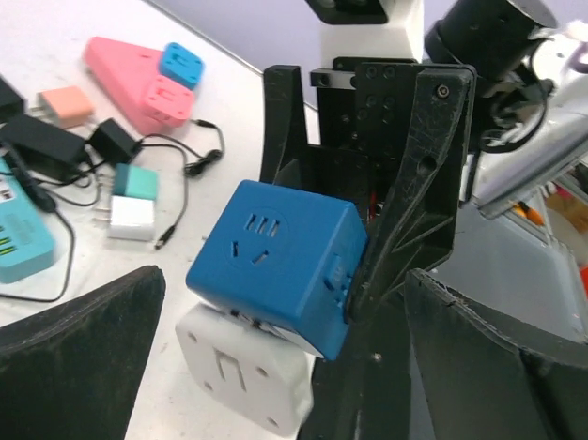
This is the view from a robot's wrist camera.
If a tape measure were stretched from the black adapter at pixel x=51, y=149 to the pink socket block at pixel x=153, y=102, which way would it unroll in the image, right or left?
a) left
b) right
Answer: b
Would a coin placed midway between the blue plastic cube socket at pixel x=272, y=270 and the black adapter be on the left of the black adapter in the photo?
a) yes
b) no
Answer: b
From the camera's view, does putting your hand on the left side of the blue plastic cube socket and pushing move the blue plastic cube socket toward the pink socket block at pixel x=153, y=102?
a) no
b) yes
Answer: a
